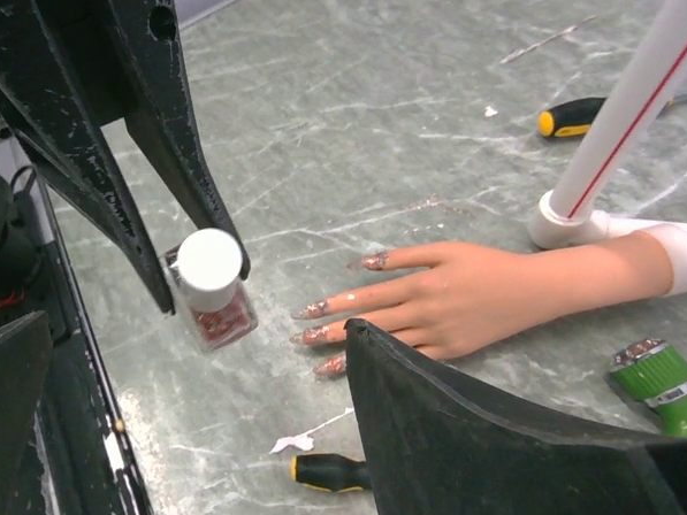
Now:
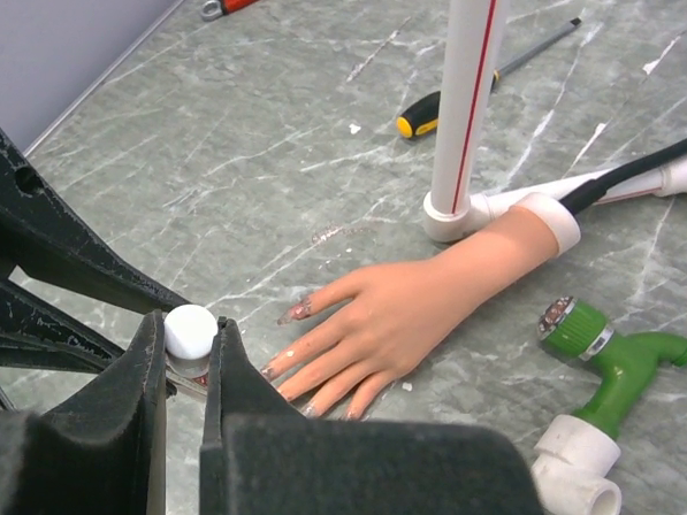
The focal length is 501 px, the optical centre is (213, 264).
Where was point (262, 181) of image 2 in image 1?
[377, 134]
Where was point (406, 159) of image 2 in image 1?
[534, 157]
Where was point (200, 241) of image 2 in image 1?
[295, 172]
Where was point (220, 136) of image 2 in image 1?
[349, 78]
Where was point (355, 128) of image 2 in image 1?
[491, 111]
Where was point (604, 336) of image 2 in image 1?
[683, 389]
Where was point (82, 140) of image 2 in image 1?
[211, 43]
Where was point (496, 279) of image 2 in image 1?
[589, 296]
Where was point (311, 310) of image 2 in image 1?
[385, 265]
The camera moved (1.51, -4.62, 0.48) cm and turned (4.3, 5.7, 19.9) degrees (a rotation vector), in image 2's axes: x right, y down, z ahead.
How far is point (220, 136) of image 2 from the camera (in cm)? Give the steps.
In image 1: (349, 78)
Lens distortion: small
Without the rotation = (349, 78) rotated by (-4.3, -5.7, -19.9) degrees = (233, 96)
Parallax in y = 96 - 136 = -40 px
Pixels from centre = 96 - 264 = -168 px
Depth = (focal length * move down - pixels from centre * move ahead) / parallax = (501 * (-4.62) - (-168) * 0.48) / (-40) = (-2314.62 - (-80.64)) / (-40) = -2233.98 / (-40) = 55.8 cm
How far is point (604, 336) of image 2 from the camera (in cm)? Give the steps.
In image 1: (683, 389)
Lens distortion: small
Without the rotation = (683, 389) rotated by (-4.3, -5.7, -19.9) degrees = (620, 268)
Parallax in y = 268 - 336 = -68 px
Pixels from centre = 268 - 264 = 4 px
Depth = (focal length * move down - pixels from centre * move ahead) / parallax = (501 * (-4.62) - 4 * 0.48) / (-68) = (-2314.62 - 1.92) / (-68) = -2316.54 / (-68) = 34.1 cm
